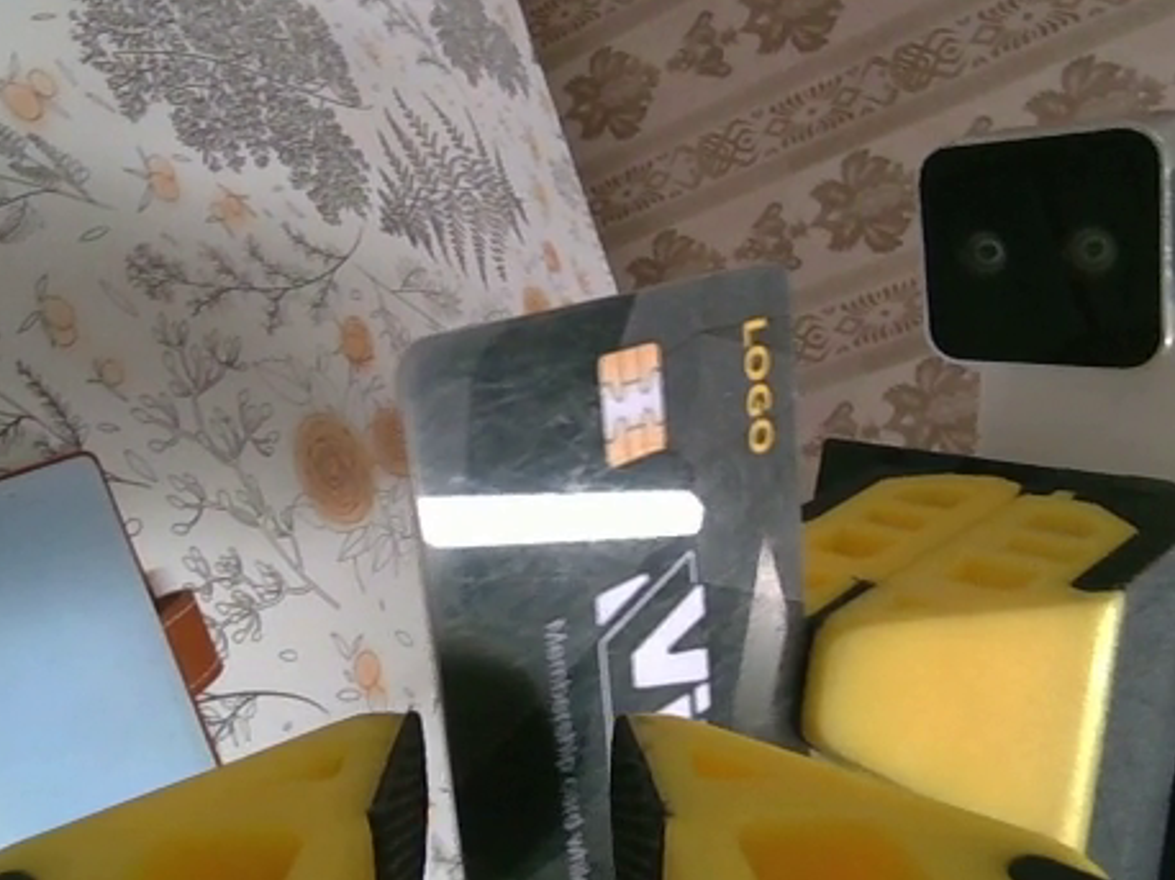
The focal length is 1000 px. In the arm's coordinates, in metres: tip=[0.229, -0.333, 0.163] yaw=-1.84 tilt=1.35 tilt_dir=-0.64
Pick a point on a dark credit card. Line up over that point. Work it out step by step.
Dark credit card: at (596, 470)
Where the gripper would land: (518, 760)
Error right in the image ≈ -0.009 m, after correcting for the viewing angle (in raw pixels, the point is right of the landing spot)
Error up in the image ≈ 0.022 m
Image right, in the arm's axes = (cos(yaw), sin(yaw)) = (cos(-1.84), sin(-1.84)) = (-0.266, -0.964)
Image up, in the arm's axes = (-sin(yaw), cos(yaw)) = (0.964, -0.266)
Move = error right × image right + error up × image up = -0.009 × (-0.266, -0.964) + 0.022 × (0.964, -0.266) = (0.024, 0.003) m
Goal = tip + move = (0.229, -0.333) + (0.024, 0.003) = (0.253, -0.330) m
Distance to move = √(0.024² + 0.003²) = 0.024 m
Lined up before the move (within 0.02 m)? 0.024 ≥ 0.02, so no
